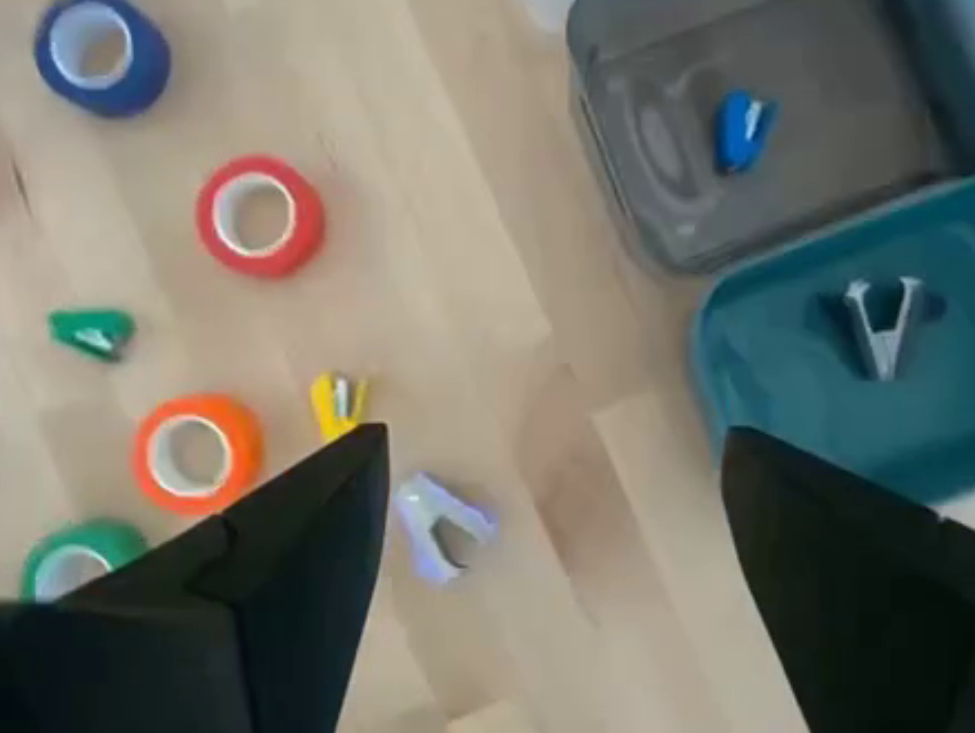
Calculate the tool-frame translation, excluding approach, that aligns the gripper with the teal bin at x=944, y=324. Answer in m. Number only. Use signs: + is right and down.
[+0.233, +0.076]
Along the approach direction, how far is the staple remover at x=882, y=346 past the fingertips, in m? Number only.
0.256
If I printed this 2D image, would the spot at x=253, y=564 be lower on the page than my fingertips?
yes
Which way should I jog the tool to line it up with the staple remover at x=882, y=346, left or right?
right
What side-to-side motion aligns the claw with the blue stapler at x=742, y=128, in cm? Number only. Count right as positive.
+11.8
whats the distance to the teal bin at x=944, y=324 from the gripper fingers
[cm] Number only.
36.5
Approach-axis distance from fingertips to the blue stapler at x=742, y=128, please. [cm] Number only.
29.6
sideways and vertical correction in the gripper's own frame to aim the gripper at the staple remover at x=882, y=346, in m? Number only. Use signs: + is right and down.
[+0.192, +0.083]
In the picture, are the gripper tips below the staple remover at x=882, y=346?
yes
